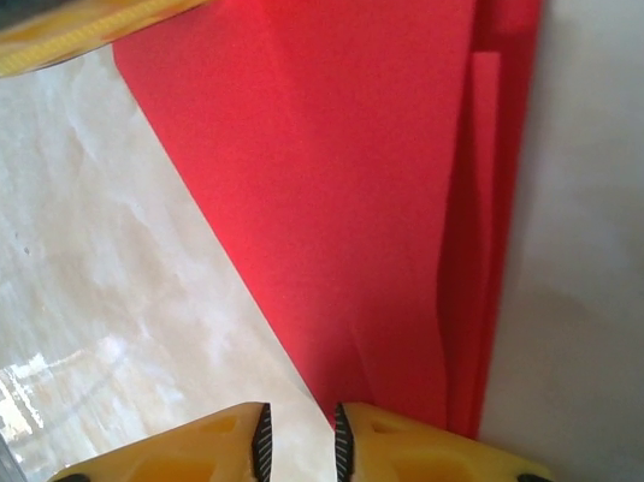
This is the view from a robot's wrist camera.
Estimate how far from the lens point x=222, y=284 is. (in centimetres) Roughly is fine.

11 centimetres

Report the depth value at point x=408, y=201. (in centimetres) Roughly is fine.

8 centimetres

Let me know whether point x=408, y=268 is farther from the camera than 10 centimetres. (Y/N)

N

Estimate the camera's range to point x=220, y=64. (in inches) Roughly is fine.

4 inches

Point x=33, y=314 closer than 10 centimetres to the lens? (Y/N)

N

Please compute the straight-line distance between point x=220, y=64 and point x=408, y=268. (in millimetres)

55 millimetres

